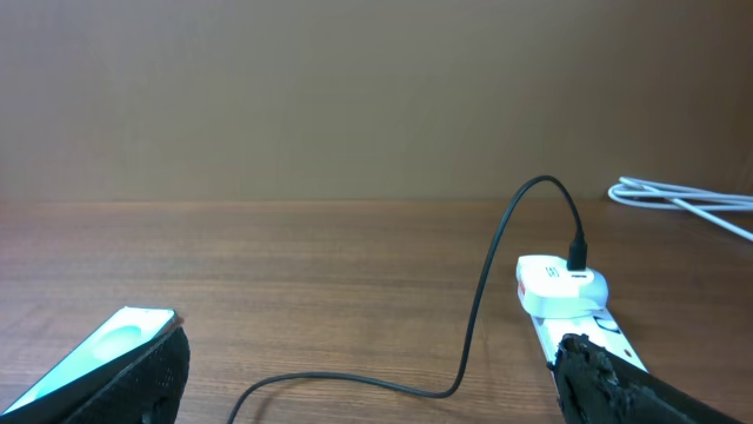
How far left or right of the fingertips is the phone seen at (134, 324)? Use a full sentence.

The off-center distance of the phone seen at (134, 324) from the gripper centerline is 9.3 in left.

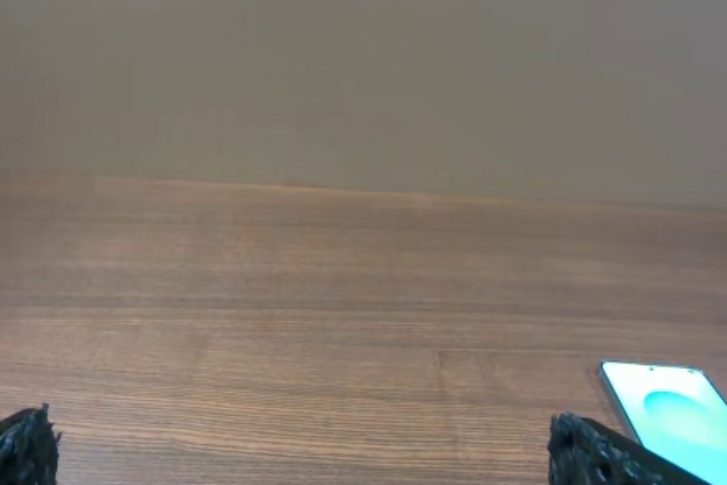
How far left or right of the fingertips is the phone? Use a full sentence.

The off-center distance of the phone from the gripper centerline is 8.9 in right.

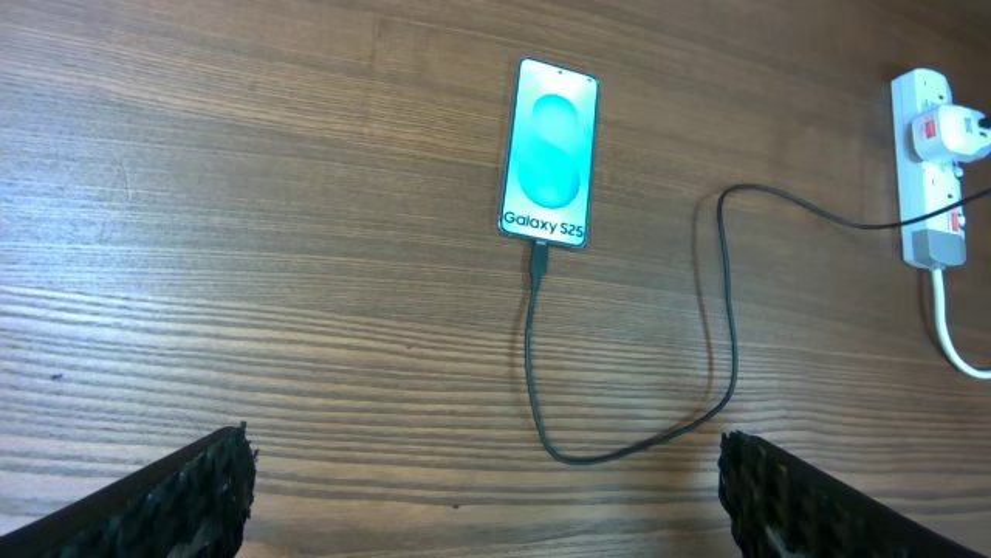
How far left or right of the fingertips is the phone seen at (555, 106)? Use a full sentence.

The off-center distance of the phone from the gripper centerline is 1.8 in right.

